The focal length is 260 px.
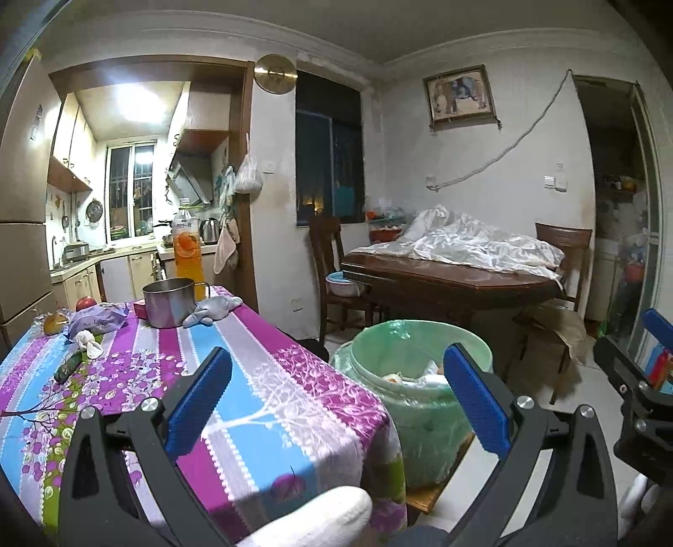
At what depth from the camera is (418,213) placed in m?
2.080

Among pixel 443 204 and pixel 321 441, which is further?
pixel 443 204

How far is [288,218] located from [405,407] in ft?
5.293

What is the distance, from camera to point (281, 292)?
70.30 inches

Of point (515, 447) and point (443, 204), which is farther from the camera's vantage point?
point (443, 204)

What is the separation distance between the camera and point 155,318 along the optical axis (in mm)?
467

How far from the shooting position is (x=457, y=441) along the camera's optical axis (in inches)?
13.01

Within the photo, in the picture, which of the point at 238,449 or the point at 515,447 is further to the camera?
the point at 238,449

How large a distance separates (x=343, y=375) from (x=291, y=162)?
1.671 metres

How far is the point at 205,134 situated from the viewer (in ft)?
5.065

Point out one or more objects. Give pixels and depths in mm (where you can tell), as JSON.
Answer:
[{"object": "grey rag", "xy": [213, 309], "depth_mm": 527}, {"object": "purple wrapper", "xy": [99, 322]}, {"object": "metal pot", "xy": [168, 302], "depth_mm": 472}, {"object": "white crumpled scrap", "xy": [88, 341]}]

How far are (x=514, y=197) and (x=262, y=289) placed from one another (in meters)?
1.886

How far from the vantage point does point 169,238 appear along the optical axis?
188.8 centimetres

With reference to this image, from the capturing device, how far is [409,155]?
2081mm

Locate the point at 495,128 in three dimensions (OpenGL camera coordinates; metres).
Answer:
(1.164, 1.107, -1.414)

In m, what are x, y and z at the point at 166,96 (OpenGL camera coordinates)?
(-1.723, 1.805, -1.641)

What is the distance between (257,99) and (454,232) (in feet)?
5.386

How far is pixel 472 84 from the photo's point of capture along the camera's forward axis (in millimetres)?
1395
